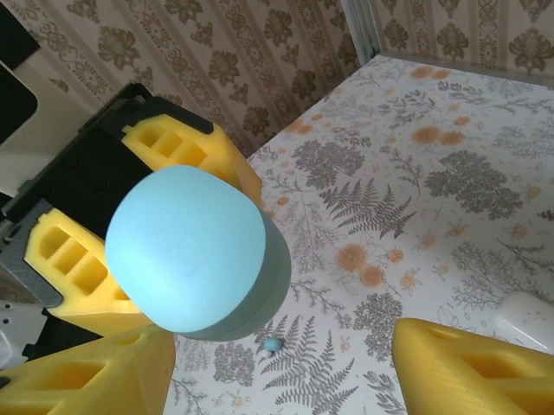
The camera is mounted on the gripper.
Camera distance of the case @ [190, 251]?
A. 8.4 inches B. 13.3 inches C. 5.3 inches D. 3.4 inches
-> D
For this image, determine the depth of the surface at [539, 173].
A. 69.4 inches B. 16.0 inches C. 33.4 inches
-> B
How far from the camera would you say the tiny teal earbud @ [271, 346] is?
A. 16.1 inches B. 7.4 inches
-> A
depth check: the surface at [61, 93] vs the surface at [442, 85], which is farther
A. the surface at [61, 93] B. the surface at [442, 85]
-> B
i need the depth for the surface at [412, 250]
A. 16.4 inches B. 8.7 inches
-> A
